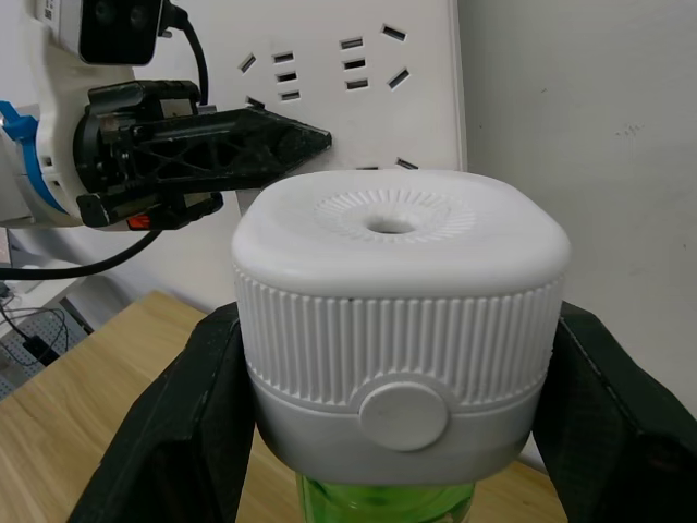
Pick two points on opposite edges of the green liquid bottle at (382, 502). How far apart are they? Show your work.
Real span ≈ 3.5 cm
Edge pixels: (299, 498), (469, 507)
Apparent span = √((469 - 299)² + (507 - 498)²) = 170 px
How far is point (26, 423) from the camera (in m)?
0.471
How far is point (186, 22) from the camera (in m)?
0.197
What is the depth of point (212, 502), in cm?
6.2
